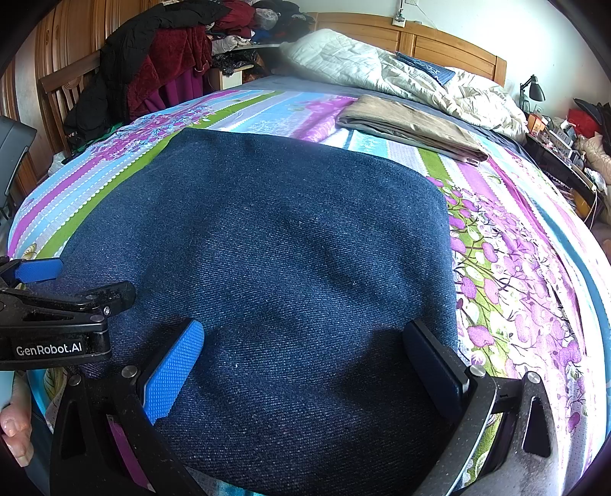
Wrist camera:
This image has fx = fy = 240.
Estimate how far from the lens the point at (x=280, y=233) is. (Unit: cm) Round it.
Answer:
about 15 cm
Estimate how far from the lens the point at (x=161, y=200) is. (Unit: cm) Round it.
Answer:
about 17 cm
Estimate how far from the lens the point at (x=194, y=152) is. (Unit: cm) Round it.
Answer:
about 22 cm
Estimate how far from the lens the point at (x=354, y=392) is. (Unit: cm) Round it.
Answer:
about 9 cm
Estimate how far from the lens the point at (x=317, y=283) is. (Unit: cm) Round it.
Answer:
about 13 cm
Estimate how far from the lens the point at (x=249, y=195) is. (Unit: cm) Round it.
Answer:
about 17 cm
